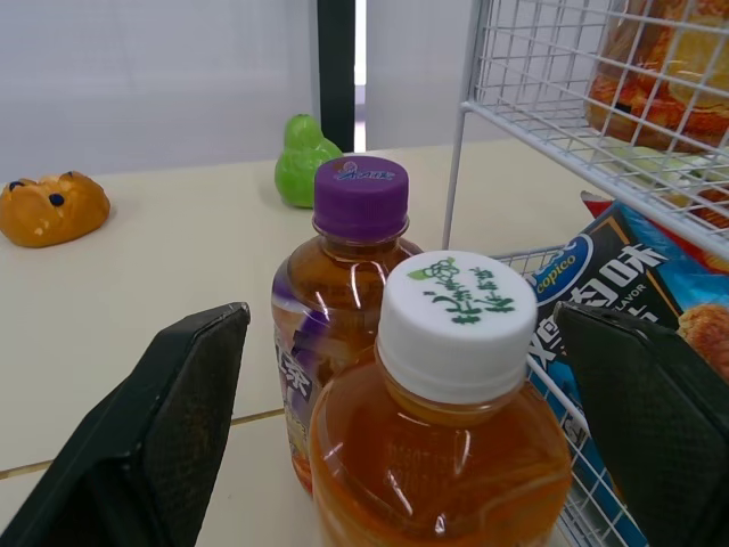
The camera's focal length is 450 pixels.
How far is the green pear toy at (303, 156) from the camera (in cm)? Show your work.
True size ≈ 7.8 cm
Edge pixels: (281, 196), (320, 127)
Size in pixels = √((320 - 281)² + (196 - 127)²) = 79 px
Distance = focal length · true size / size in pixels = 450 · 7.8 / 79 = 44.4 cm
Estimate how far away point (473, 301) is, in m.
0.076
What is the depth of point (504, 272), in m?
0.084
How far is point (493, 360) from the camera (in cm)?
7.2
